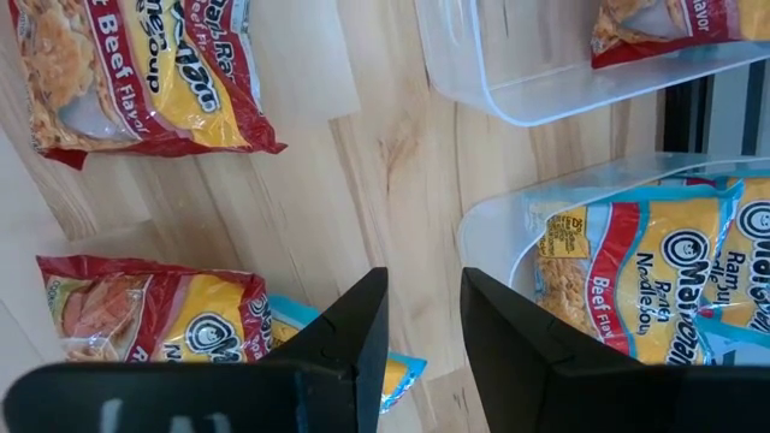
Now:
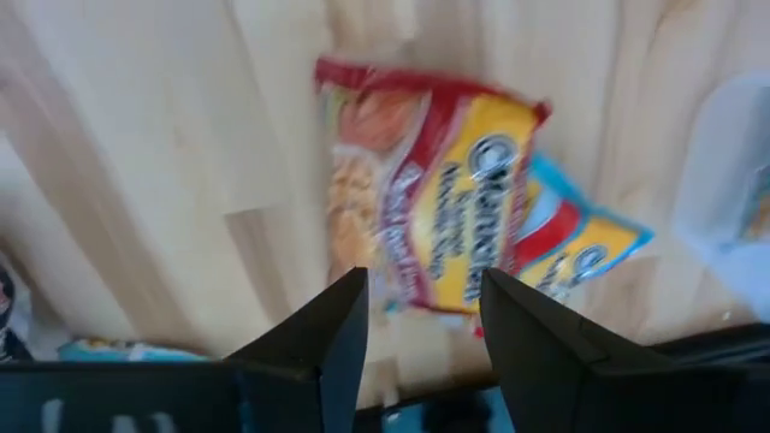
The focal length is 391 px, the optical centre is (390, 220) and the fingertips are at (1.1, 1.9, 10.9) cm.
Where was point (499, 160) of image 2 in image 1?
[213, 339]
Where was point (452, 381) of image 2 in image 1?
out of view
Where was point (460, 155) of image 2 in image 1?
[180, 334]
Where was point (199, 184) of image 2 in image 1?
out of view
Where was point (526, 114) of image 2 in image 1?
[235, 290]
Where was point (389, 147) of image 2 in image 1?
[120, 331]
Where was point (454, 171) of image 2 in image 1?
[176, 350]
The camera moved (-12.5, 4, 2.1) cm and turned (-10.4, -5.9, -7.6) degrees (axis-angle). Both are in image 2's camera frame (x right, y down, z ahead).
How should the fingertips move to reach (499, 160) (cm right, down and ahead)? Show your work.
In image 1: (213, 339)
Lens distortion: small
With the camera's turn undone = (213, 339) rotated by (10.4, 5.9, 7.6) degrees = (256, 242)
Disparity in x = 256 - 499 = -243 px
Pixels from centre = 256 - 390 = -134 px
Depth = (focal length × move right - pixels from centre × move ahead) / disparity = (391 × (-12.5) - (-134) × 2.1) / (-243) = (-4887.5 - (-281.4)) / (-243) = -4606.1 / (-243) = 19.0 cm
Right of the camera = (x - centre x) × depth / focal length = (499 - 390) × 19.0 / 391 = 5.3 cm
Down from the camera = (y - centre y) × depth / focal length = (160 - 220) × 19.0 / 391 = -2.9 cm
From the fingertips = (right, down, depth) - fingertips = (5.3, -2.9, 19.0) - (1.1, 1.9, 10.9) = (4.2, -4.8, 8.1) cm
Between the fingers? no
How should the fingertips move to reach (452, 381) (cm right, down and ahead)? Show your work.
In image 1: out of view, so can't triangulate
Estimated depth ≈ 34.3 cm
Right of the camera = (x - centre x) × depth / focal length = (452 - 390) × 34.3 / 391 = 5.4 cm
Down from the camera = (y - centre y) × depth / focal length = (381 - 220) × 34.3 / 391 = 14.1 cm
From the fingertips = (right, down, depth) - fingertips = (5.4, 14.1, 34.3) - (1.1, 1.9, 10.9) = (4.3, 12.2, 23.4) cm
Between the fingers? no
